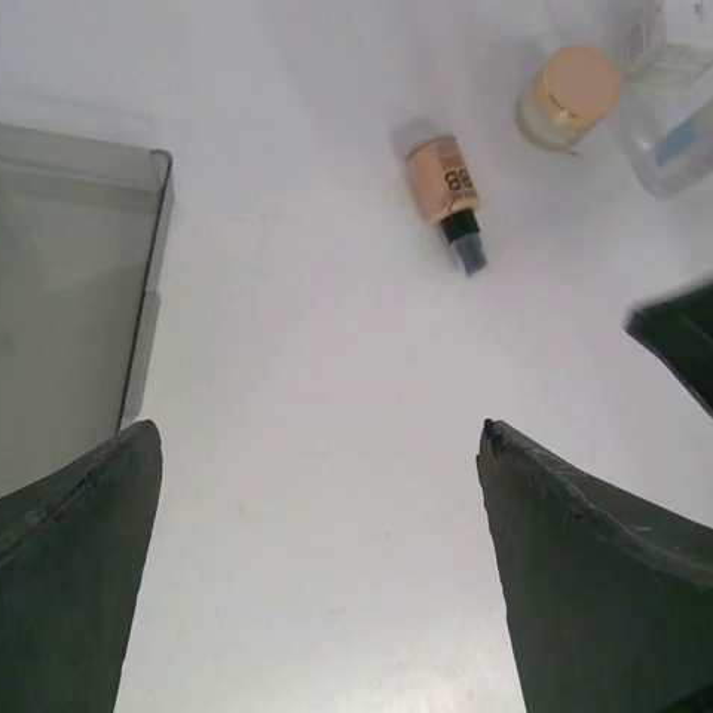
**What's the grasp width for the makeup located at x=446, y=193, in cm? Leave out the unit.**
3.6

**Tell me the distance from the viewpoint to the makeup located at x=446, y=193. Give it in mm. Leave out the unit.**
410

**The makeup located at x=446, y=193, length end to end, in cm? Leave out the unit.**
9.1

